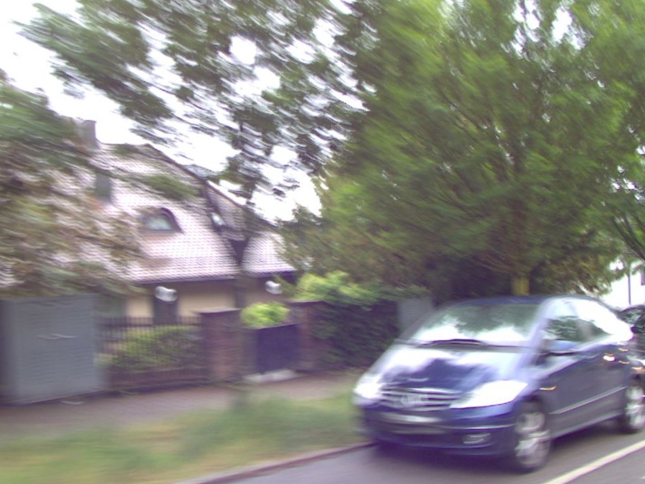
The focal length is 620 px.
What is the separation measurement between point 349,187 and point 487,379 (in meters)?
6.80

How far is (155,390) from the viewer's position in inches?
390

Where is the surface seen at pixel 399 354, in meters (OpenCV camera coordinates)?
(0.80, 1.15, 6.74)

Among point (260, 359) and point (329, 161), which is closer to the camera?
point (329, 161)

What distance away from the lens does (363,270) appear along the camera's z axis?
15.2 meters

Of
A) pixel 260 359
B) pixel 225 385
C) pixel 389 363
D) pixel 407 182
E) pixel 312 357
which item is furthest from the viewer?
pixel 312 357

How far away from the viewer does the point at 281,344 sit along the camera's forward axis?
12.2m

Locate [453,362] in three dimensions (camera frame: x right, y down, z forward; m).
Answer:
(1.24, 1.12, 6.18)

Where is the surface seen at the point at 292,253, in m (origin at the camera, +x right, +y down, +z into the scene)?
(-0.96, 0.34, 19.29)

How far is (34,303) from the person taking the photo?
8.60 metres

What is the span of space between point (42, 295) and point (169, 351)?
2.41 meters

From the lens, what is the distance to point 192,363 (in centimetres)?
1059

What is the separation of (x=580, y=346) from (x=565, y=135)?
517 centimetres

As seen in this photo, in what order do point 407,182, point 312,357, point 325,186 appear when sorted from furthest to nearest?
point 325,186
point 312,357
point 407,182

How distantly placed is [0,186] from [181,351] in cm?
557

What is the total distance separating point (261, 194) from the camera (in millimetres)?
7933

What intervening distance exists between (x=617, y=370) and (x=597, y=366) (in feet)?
2.18

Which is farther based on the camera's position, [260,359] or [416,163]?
[260,359]

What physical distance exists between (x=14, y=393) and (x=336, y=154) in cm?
564

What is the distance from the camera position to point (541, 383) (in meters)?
5.99

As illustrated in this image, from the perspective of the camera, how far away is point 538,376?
235 inches

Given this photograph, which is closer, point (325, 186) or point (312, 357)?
point (312, 357)

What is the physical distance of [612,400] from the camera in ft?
23.6
